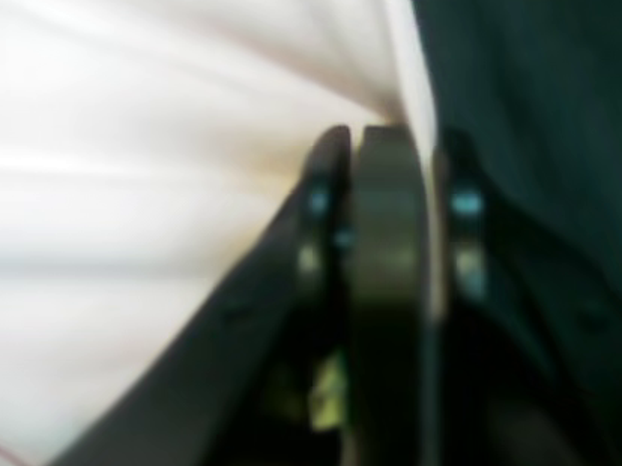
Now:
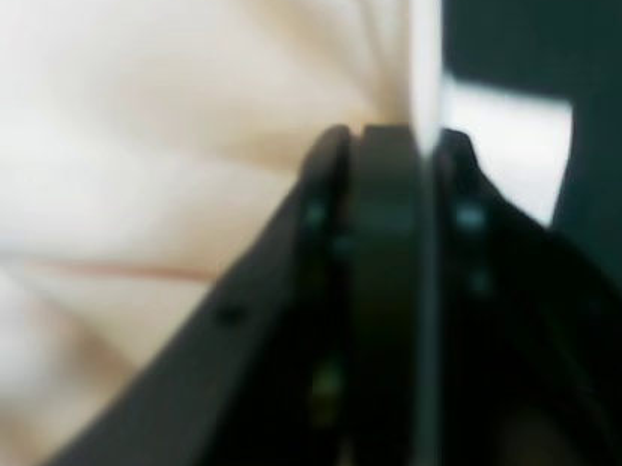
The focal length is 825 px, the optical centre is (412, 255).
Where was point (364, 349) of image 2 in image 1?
on the gripper
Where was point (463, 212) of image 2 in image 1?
on the gripper
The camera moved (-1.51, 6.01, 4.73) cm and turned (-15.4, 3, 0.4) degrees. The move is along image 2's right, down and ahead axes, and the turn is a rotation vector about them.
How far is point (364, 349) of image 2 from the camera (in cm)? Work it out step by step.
Same point in image 1: it moves with the camera, so can't triangulate
Estimated depth ≈ 9.2 cm
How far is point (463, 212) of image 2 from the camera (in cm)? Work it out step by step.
Same point in image 1: it moves with the camera, so can't triangulate
Estimated depth ≈ 9.4 cm
